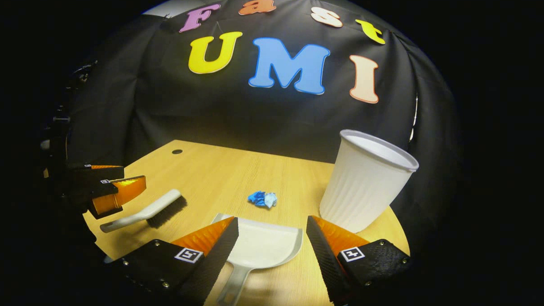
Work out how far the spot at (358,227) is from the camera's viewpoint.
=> I'd say 26 centimeters.
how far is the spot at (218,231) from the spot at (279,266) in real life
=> 20 centimeters or so.
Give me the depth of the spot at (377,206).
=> Close to 22 centimeters.
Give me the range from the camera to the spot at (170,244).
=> About 6 centimeters.
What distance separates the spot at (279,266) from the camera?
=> 20 centimeters from the camera.
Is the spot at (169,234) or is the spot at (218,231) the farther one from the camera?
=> The spot at (169,234) is further.
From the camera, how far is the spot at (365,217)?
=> About 24 centimeters.
